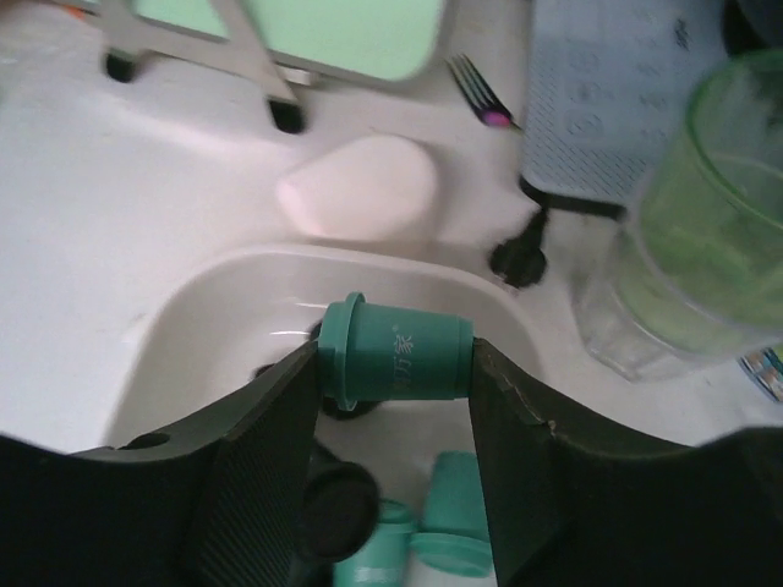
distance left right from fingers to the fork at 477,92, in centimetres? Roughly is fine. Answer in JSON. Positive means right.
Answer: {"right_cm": 6}
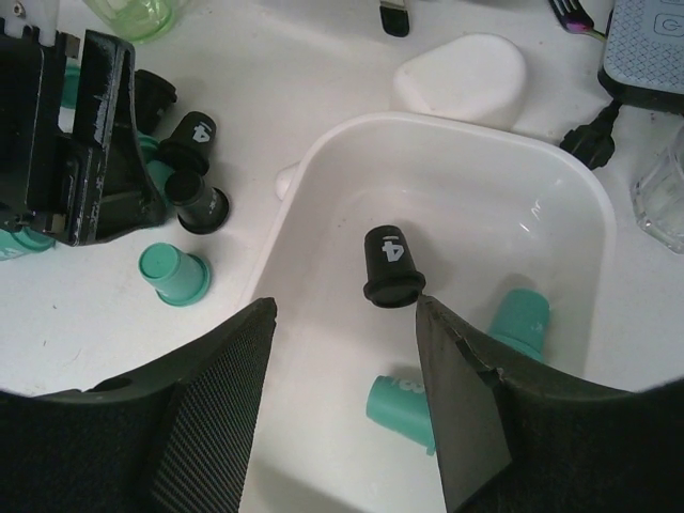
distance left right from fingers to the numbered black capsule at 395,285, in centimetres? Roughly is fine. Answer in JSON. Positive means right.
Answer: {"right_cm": 3}
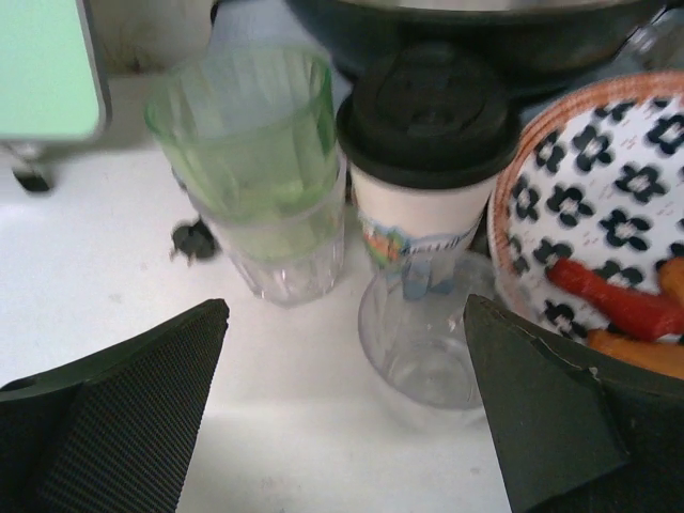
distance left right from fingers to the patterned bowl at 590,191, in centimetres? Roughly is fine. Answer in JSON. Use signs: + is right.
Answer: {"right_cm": 15}
